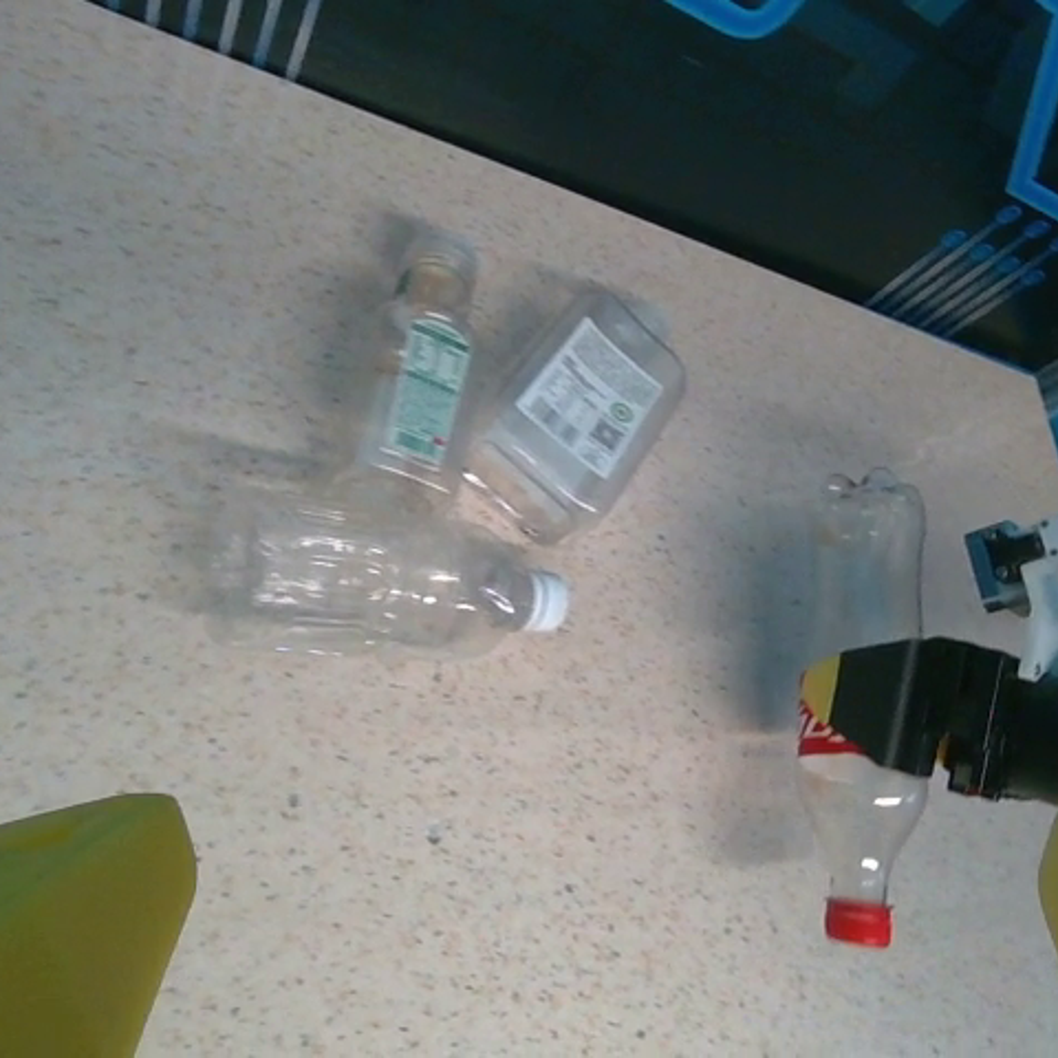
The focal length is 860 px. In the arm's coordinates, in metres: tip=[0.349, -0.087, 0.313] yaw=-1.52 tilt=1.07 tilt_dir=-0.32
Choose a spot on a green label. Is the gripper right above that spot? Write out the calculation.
Green label: pixel (422, 397)
Spot straight below the gripper: (177, 930)
Gap right in the image: about 0.045 m
Gap up in the image: about 0.222 m
Image right, in the arm's axes = (cos(yaw), sin(yaw)) = (cos(-1.52), sin(-1.52)) = (0.051, -0.999)
Image up, in the arm's axes = (-sin(yaw), cos(yaw)) = (0.999, 0.051)
Move = gap right * image right + gap up * image up = 0.045 * (0.051, -0.999) + 0.222 * (0.999, 0.051) = (0.224, -0.034) m
New position = tip + move = (0.349, -0.087) + (0.224, -0.034) = (0.573, -0.121) m
Distance to move = sqrt(0.224^2 + (-0.034)^2) = 0.227 m
Lined up (within 0.02 m)? 0.227 >= 0.02, so no
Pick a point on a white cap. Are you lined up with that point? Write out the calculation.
White cap: pixel (547, 602)
Spot straight below the gripper: (177, 930)
Gap right in the image: about 0.128 m
Gap up in the image: about 0.148 m
Image right, in the arm's axes = (cos(yaw), sin(yaw)) = (cos(-1.52), sin(-1.52)) = (0.051, -0.999)
Image up, in the arm's axes = (-sin(yaw), cos(yaw)) = (0.999, 0.051)
Move = gap right * image right + gap up * image up = 0.128 * (0.051, -0.999) + 0.148 * (0.999, 0.051) = (0.154, -0.120) m
New position = tip + move = (0.349, -0.087) + (0.154, -0.120) = (0.503, -0.207) m
Distance to move = sqrt(0.154^2 + (-0.120)^2) = 0.195 m
Lined up (within 0.02 m)? 0.195 >= 0.02, so no
